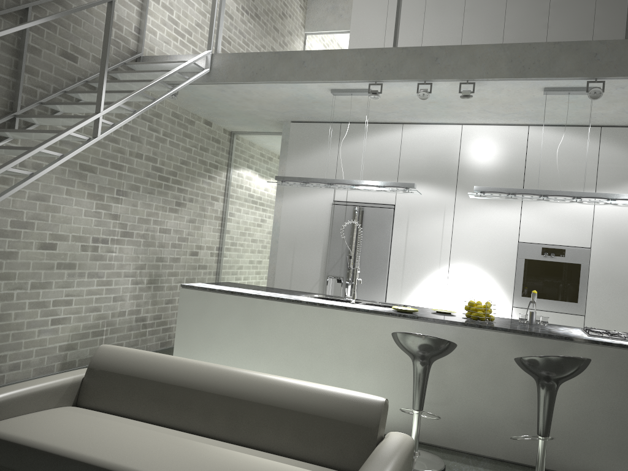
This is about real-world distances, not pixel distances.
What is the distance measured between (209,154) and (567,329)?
492 centimetres

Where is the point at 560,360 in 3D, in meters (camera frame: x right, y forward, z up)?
(1.49, 3.30, -0.76)

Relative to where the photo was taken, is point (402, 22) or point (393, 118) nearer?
point (393, 118)

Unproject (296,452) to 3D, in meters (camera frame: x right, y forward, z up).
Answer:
(-0.09, 2.71, -1.08)

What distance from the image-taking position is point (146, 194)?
6194mm

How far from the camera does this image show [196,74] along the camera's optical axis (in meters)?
5.37

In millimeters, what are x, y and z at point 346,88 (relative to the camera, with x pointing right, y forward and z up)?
(316, 5240, 1421)

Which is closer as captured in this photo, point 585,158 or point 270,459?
point 270,459

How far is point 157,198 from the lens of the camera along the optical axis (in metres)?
6.39

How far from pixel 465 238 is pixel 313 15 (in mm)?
5955

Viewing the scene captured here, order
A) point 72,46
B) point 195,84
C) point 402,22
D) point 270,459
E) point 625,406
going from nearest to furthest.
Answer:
point 270,459
point 625,406
point 72,46
point 195,84
point 402,22

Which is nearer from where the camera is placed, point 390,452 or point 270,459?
point 390,452

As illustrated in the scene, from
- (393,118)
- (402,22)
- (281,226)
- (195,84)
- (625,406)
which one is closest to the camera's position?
(625,406)

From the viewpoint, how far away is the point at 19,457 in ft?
8.16

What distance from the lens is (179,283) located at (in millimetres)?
6952

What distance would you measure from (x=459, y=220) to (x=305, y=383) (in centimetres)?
372

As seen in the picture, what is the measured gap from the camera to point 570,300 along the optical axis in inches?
222

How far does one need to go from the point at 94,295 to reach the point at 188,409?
10.0 ft

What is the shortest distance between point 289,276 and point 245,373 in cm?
375

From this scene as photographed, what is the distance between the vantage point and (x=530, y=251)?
5.79 m

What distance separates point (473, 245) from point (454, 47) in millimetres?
2228

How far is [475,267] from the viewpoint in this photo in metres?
5.97

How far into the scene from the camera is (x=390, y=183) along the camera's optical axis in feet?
16.7
